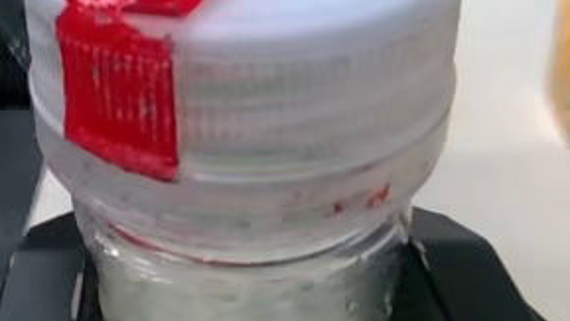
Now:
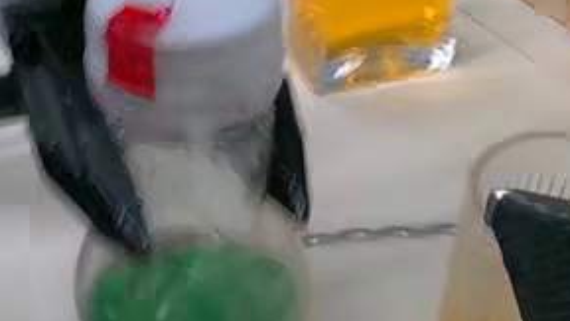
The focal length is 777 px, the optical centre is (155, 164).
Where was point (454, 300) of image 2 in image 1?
out of view
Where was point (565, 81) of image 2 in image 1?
out of view
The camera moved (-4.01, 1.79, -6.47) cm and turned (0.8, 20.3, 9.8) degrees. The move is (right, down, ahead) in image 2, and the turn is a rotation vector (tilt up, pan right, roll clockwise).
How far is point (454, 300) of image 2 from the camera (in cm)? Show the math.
In image 1: out of view, so can't triangulate
Depth ~ 27.1 cm
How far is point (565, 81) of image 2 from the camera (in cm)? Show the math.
In image 1: out of view, so can't triangulate
Depth ~ 44.9 cm
